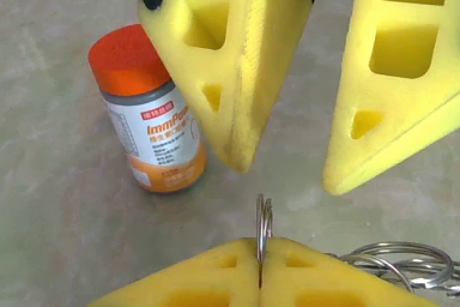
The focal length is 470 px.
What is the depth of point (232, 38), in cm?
9.4
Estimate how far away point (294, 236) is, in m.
0.287
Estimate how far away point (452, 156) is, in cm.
32.2
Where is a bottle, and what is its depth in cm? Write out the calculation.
Position in the image: (157, 131)
Edge pixels: (117, 30), (181, 188)
Size in pixels = sqrt((181 - 117)**2 + (188 - 30)**2) = 170 px
Physical size ~ 11.3 cm
Depth = focal length * physical size / size in pixels = 470 * 11.3 / 170 = 31.2 cm
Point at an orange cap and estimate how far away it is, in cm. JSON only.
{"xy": [128, 68], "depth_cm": 26.3}
